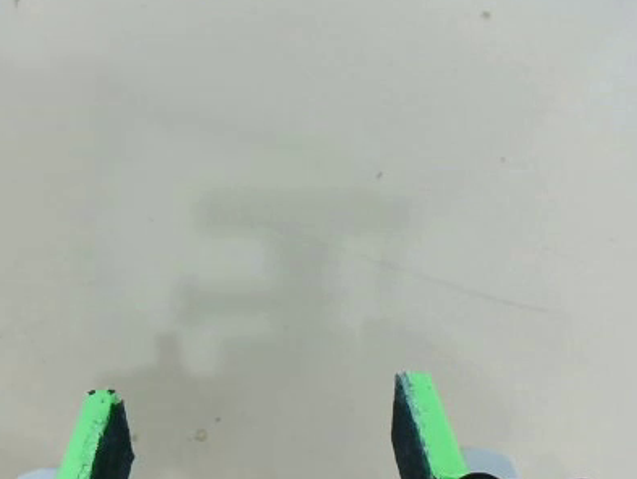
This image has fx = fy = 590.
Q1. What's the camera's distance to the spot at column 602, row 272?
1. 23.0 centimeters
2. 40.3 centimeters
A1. 1

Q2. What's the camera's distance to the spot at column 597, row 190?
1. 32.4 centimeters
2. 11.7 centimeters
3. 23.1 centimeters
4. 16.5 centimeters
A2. 3

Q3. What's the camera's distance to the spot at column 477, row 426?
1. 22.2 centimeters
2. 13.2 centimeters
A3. 1

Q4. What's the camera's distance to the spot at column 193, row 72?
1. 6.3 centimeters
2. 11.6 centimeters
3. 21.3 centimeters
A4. 3

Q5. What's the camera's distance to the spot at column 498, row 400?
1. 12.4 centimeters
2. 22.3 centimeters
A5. 2

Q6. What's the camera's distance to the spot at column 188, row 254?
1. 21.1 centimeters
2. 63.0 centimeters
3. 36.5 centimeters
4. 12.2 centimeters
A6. 1

